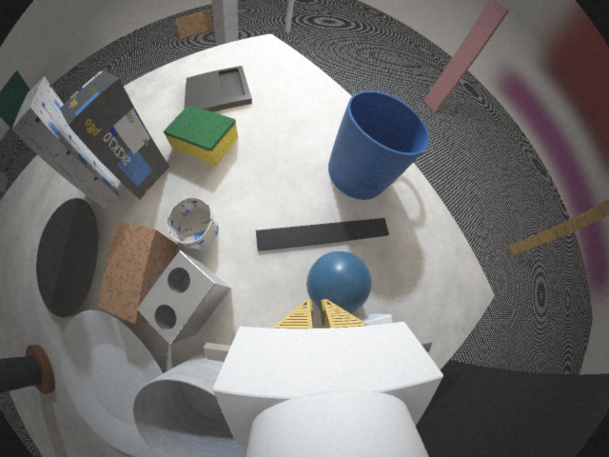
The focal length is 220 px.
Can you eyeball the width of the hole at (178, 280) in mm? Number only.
22
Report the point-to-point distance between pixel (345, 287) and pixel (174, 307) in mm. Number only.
150
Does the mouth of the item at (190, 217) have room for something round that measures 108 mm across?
no
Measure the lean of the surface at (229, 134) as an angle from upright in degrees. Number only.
2
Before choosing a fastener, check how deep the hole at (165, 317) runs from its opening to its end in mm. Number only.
36
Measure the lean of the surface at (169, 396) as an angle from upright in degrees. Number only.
2
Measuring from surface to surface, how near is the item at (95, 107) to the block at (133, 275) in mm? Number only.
57
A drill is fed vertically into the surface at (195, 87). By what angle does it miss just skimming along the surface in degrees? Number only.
90
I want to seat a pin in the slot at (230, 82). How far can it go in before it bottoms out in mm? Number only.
9
